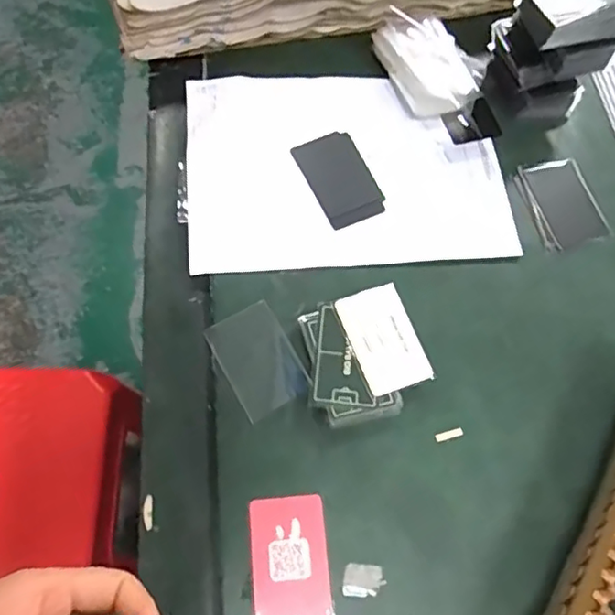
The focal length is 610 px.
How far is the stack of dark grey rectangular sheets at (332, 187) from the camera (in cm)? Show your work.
Edge pixels: (317, 138), (364, 220)
True span ~ 8.8 cm
Span in pixels = sqrt((364 - 317)**2 + (220 - 138)**2) = 95 px
Depth = focal length * true span / span in pixels = 610 * 8.8 / 95 = 56.5 cm
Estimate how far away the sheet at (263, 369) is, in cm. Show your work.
Edge pixels: (231, 315), (282, 405)
True span ~ 8.4 cm
Span in pixels = sqrt((282 - 231)**2 + (405 - 315)**2) = 103 px
Depth = focal length * true span / span in pixels = 610 * 8.4 / 103 = 49.7 cm
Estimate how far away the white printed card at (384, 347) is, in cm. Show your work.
Edge pixels: (361, 291), (405, 388)
True span ~ 8.7 cm
Span in pixels = sqrt((405 - 361)**2 + (388 - 291)**2) = 107 px
Depth = focal length * true span / span in pixels = 610 * 8.7 / 107 = 49.6 cm
